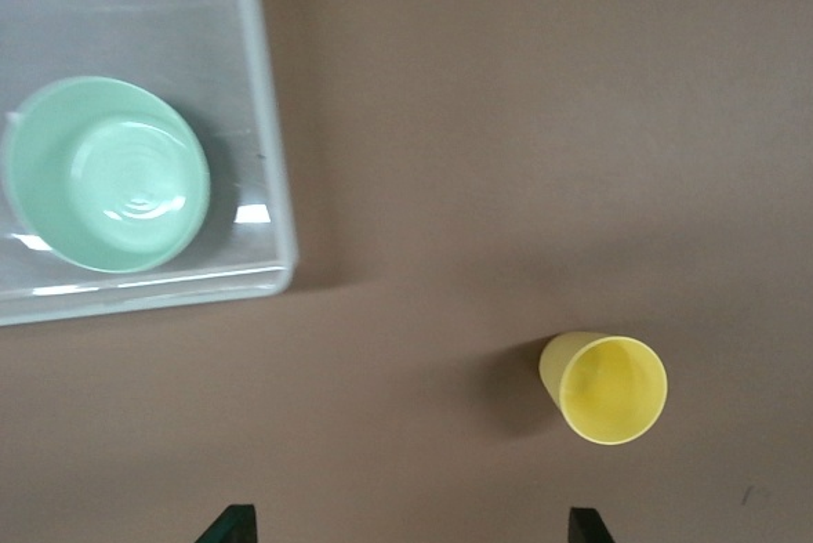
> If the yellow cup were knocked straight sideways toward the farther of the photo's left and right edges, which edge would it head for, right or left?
left
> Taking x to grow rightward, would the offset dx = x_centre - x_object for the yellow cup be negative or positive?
negative
